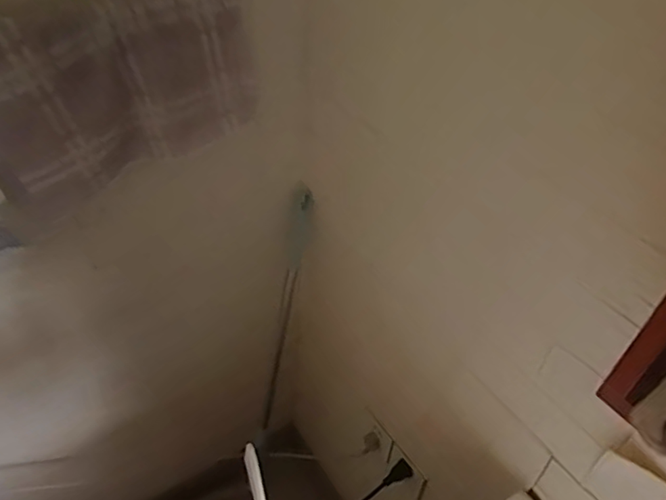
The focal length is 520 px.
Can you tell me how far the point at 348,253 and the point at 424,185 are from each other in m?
0.18

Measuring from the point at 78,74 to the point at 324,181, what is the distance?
43.7 centimetres

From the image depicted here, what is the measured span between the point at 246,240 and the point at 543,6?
0.56m

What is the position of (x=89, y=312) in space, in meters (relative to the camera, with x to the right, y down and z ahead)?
(-0.364, 0.093, 0.748)

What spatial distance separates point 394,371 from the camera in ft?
3.11

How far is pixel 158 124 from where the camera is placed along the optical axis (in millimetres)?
610

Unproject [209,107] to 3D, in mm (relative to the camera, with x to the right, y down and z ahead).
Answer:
(-156, -179, 638)

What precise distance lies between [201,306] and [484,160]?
53.2cm

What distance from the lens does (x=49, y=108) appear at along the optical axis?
0.52 m

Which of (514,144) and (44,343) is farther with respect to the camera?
(514,144)

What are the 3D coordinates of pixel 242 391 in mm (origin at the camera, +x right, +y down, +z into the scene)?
(-189, 292, 1060)

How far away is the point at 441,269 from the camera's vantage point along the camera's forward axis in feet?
3.02

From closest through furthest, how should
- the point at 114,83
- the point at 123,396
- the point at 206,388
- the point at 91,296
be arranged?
1. the point at 114,83
2. the point at 91,296
3. the point at 123,396
4. the point at 206,388

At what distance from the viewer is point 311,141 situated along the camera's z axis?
825 millimetres

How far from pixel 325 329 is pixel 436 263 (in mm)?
255

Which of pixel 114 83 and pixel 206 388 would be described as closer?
pixel 114 83

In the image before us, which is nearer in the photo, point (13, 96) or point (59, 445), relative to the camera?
point (13, 96)

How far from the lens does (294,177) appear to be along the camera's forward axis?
2.758 feet

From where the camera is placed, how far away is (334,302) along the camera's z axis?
98.6cm

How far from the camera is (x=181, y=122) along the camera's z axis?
2.049 feet

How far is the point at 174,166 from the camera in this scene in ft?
2.17

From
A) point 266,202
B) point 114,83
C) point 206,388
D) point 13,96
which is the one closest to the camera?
point 13,96

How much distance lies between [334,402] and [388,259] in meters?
0.32
